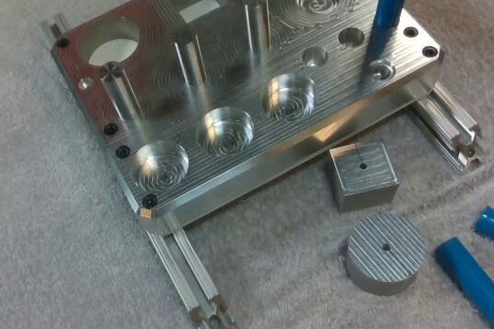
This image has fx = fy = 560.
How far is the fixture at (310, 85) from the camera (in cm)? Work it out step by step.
Physical size ~ 24.4 cm
Opposite edges: (121, 186), (422, 27)
Size in the image = sqrt((422 - 121)**2 + (186 - 27)**2) = 340 px
Distance = focal length * physical size / size in the image = 560 * 24.4 / 340 = 40.2 cm
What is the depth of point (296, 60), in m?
0.409
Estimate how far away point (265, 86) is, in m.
0.403
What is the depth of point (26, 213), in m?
0.448
